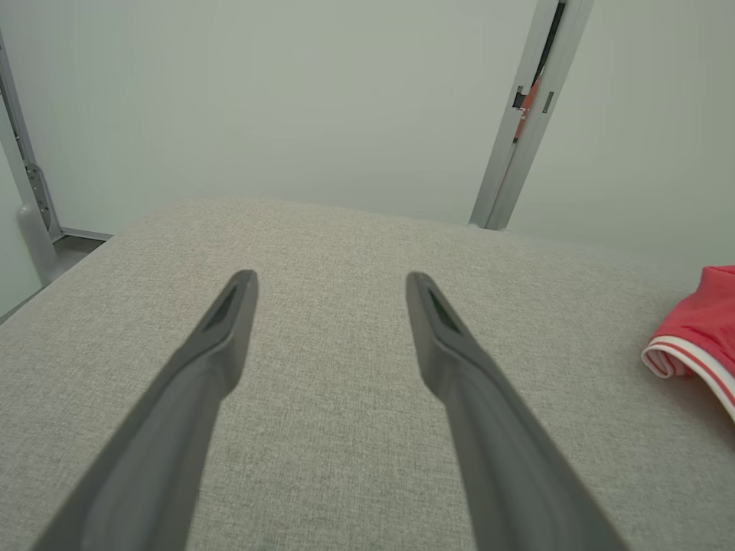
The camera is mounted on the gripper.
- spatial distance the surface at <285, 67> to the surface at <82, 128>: 45.8 centimeters
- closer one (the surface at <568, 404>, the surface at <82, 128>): The surface at <568, 404>
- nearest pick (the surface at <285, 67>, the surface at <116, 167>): The surface at <285, 67>
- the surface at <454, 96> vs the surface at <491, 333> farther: The surface at <454, 96>
